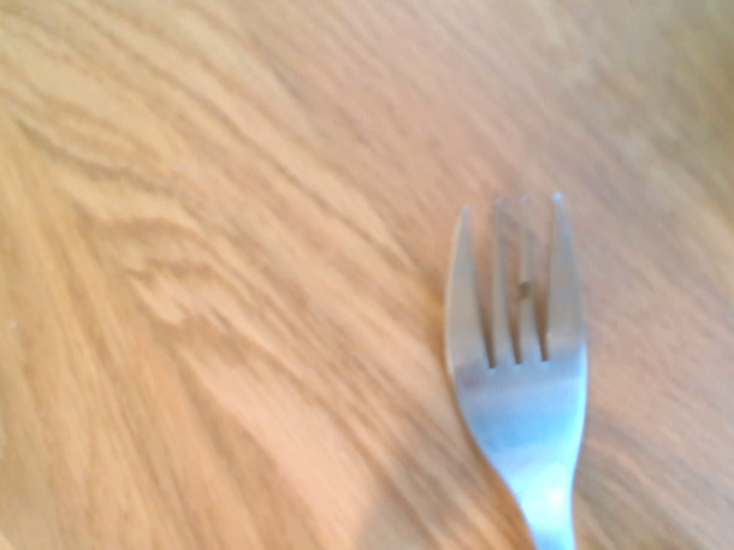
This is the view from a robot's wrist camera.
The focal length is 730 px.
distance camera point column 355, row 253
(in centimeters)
About 15.9cm.
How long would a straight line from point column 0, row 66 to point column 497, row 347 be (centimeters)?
About 12.4cm.
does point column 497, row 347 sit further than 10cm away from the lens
Yes.
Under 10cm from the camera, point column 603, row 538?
No.
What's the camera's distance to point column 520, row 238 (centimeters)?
About 15.8cm.
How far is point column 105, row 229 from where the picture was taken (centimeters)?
About 16.0cm.
